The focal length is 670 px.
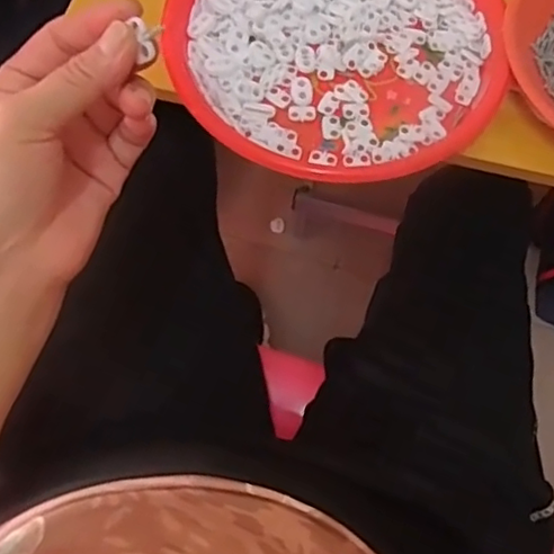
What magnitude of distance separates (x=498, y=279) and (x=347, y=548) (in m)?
0.243

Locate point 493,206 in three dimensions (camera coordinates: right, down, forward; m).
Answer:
(0.173, -0.056, 0.514)

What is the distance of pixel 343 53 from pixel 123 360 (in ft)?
0.869

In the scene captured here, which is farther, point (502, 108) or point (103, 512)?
point (502, 108)

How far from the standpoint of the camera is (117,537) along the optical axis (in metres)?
0.355

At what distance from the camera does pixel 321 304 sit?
93.0 cm

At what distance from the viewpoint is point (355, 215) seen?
2.929 feet

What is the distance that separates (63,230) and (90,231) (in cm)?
1.7

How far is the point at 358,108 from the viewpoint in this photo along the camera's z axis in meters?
0.447

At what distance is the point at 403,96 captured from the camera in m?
0.452

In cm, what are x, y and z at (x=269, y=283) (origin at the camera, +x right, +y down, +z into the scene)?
(-0.9, 0.7, 95.2)

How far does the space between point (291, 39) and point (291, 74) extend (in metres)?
0.028

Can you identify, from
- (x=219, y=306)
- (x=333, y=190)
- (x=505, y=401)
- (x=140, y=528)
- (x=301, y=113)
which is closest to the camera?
(x=140, y=528)

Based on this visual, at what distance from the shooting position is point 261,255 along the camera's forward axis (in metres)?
0.973

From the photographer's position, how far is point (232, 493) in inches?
15.03

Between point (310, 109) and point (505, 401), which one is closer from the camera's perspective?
point (310, 109)

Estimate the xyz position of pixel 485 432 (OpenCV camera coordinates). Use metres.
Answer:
(0.152, 0.113, 0.486)

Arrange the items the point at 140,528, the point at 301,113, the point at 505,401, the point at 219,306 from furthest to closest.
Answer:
the point at 219,306
the point at 505,401
the point at 301,113
the point at 140,528

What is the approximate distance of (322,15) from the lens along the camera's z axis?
464 millimetres

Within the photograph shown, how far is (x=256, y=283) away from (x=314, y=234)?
11.4 cm

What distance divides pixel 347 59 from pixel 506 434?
29.5cm

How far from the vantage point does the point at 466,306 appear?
0.511m

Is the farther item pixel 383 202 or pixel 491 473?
pixel 383 202
